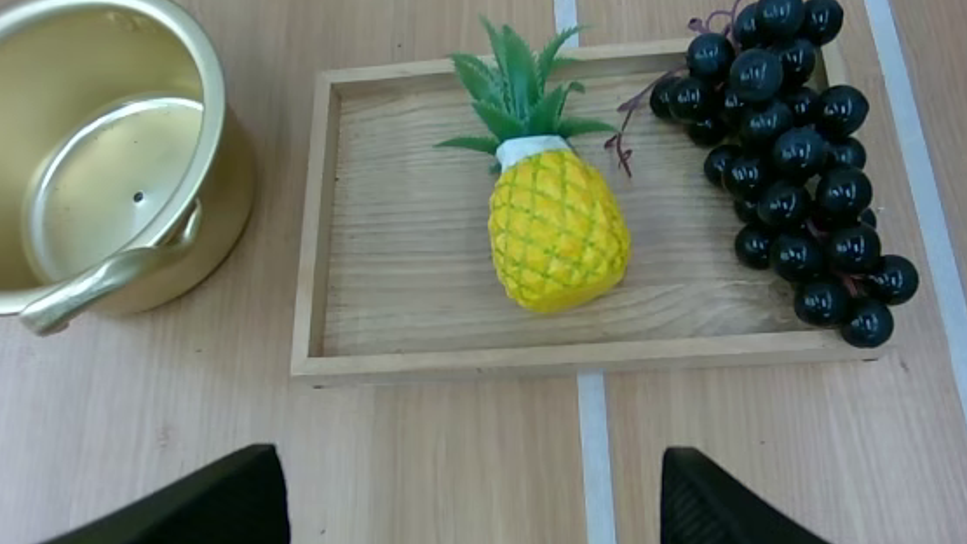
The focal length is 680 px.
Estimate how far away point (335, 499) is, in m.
0.30
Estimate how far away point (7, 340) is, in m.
0.35
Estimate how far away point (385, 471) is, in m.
0.31
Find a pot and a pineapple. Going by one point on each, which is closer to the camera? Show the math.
Pot: at (119, 163), depth ≈ 36.7 cm
Pineapple: at (556, 227), depth ≈ 26.3 cm
Depths: 26.3 < 36.7
Closer to the camera: pineapple
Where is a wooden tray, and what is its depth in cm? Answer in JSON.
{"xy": [401, 300], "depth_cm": 32.3}
